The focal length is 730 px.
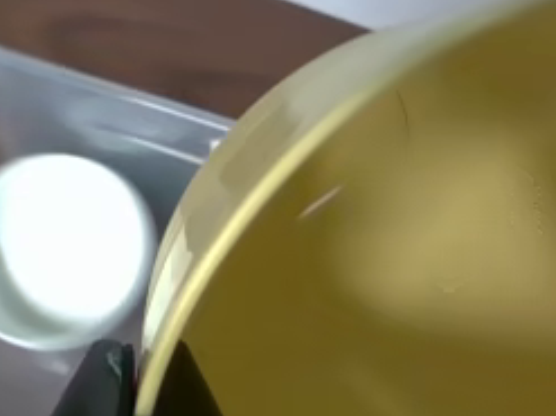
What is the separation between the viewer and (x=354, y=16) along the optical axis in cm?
54.7

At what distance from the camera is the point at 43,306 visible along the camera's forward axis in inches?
17.66

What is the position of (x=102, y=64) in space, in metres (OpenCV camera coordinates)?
(-0.138, -0.113, 0.557)

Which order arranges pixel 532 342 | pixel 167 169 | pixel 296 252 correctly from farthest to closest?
pixel 167 169
pixel 532 342
pixel 296 252

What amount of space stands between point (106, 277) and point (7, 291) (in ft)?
0.208

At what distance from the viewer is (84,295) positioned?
0.454 metres

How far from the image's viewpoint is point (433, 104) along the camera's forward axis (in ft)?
0.433

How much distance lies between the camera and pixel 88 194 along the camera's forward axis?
46.3 cm

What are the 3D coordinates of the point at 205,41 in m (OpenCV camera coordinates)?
(-0.057, -0.132, 0.570)

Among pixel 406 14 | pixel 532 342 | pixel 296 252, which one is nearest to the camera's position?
pixel 296 252

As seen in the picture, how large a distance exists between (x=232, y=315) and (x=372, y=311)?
0.033 m

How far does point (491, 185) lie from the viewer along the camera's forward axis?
146 mm

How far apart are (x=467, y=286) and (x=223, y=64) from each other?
1.428 feet

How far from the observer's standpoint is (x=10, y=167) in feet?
1.489

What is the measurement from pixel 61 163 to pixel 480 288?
0.351 m

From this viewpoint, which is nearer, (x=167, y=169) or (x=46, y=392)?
(x=167, y=169)

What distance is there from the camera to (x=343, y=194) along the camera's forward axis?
135 mm

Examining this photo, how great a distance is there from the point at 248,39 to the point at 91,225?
7.97 inches

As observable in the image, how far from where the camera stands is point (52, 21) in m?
0.572

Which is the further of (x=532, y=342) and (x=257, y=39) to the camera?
(x=257, y=39)

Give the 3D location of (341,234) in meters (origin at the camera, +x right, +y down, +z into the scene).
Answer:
(0.011, 0.005, 0.140)

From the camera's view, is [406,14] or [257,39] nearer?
[406,14]

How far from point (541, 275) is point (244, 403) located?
0.064 metres
